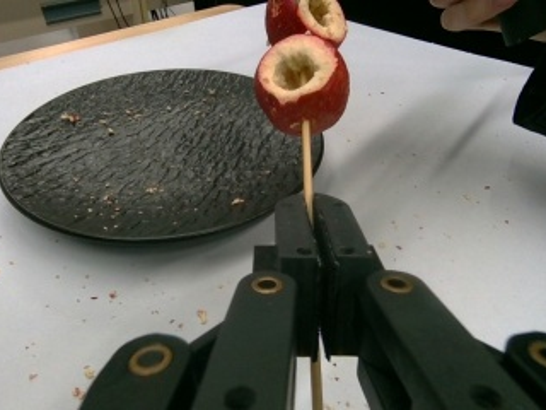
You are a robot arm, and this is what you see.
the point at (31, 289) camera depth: 180 millimetres
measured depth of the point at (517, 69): 431 millimetres
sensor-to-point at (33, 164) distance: 224 millimetres
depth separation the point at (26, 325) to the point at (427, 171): 106 millimetres
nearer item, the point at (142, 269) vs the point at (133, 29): The point at (142, 269)
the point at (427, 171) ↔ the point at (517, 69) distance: 269 millimetres
